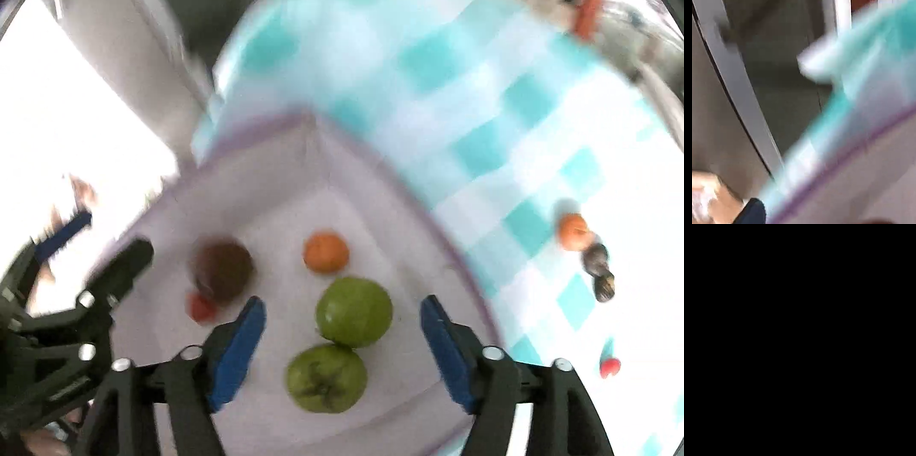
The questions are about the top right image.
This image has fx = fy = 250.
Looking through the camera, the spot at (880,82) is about 23.3 centimetres away.
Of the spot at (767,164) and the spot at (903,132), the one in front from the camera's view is the spot at (903,132).
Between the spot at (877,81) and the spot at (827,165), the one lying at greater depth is the spot at (877,81).
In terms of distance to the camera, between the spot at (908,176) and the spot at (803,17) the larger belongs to the spot at (803,17).
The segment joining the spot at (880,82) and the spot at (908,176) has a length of 13.0 centimetres.
